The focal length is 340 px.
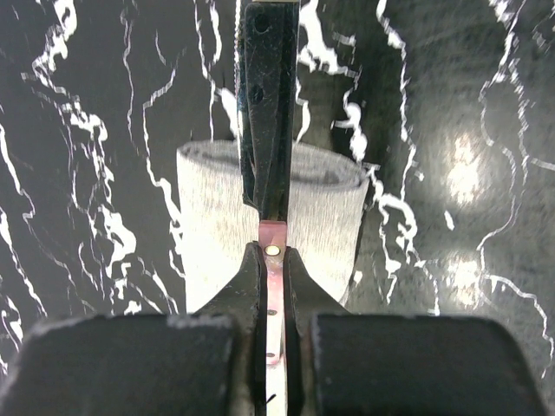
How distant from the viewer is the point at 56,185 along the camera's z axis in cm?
25.6

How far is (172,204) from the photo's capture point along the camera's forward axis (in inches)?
8.96

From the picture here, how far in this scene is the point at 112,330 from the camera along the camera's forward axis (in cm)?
3.3

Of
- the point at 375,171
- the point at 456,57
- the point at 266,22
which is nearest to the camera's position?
the point at 266,22

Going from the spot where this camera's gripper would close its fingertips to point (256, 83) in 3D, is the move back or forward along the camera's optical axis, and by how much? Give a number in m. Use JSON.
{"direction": "back", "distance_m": 0.050}

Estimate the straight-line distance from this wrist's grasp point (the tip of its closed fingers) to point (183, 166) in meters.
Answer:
0.072

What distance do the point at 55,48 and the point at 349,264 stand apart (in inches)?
9.14

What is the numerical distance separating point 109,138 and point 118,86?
3.5cm

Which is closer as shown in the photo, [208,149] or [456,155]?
[456,155]

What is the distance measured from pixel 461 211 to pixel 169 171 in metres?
0.174

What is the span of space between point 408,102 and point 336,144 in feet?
0.133

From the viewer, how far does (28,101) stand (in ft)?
0.790

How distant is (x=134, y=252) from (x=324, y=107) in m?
0.172

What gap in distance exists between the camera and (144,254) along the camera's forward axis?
249 mm

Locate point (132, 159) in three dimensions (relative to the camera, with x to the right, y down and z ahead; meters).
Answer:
(-0.100, -0.035, 0.227)

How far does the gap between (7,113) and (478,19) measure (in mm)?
308

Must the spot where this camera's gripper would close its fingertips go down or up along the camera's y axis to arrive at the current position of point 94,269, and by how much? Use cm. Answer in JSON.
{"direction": "down", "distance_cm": 2.7}

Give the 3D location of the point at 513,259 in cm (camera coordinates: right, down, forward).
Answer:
(11.9, 2.4, 17.1)

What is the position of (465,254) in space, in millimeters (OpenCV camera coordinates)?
(97, 23, 178)

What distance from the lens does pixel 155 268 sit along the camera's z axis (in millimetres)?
249

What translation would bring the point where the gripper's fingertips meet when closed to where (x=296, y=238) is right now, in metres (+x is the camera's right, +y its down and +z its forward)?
(0.009, -0.006, 0.015)

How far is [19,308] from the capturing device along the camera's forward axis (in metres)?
0.319

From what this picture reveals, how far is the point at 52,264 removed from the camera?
0.933 feet

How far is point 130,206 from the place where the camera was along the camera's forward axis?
239 mm

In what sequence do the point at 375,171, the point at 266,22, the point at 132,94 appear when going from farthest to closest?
the point at 132,94, the point at 375,171, the point at 266,22

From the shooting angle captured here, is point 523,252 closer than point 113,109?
Yes
